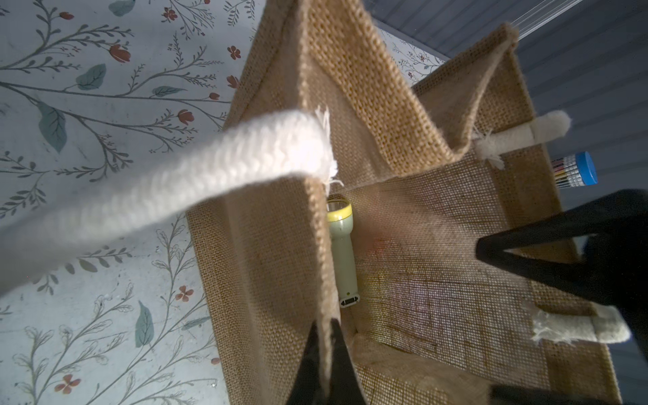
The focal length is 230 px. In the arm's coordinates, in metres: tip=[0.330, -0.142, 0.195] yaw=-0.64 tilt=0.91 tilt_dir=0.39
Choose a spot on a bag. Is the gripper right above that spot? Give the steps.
Bag: pixel (437, 325)
Going straight down, the gripper lands at: (229, 294)
Error right in the image ≈ 0.155 m
Error up in the image ≈ -0.023 m
Image right, in the arm's axes = (cos(yaw), sin(yaw)) = (cos(-0.64), sin(-0.64)) = (0.802, -0.597)
Image up, in the arm's axes = (-sin(yaw), cos(yaw)) = (0.597, 0.802)
Move = error right * image right + error up * image up = 0.155 * (0.802, -0.597) + (-0.023) * (0.597, 0.802) = (0.111, -0.111) m
Target = tip + move = (0.330, -0.142) + (0.111, -0.111) = (0.441, -0.253) m
Length of the move = sqrt(0.111^2 + (-0.111)^2) = 0.157 m
Lined up (within 0.02 m)? 0.157 >= 0.02, so no
